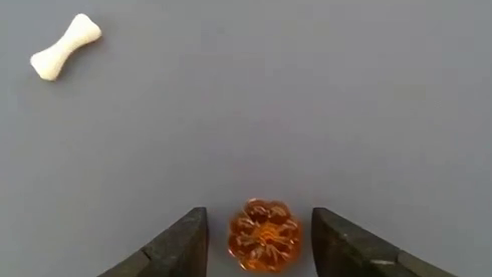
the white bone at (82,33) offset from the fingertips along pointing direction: 2 cm
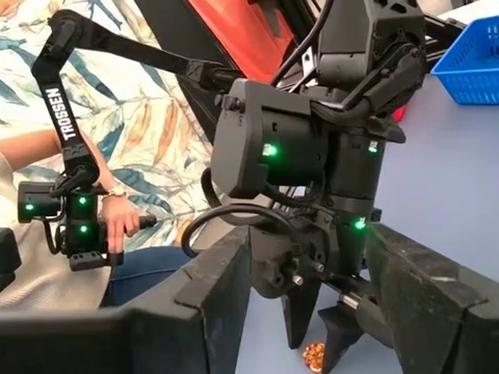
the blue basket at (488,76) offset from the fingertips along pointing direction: 29 cm
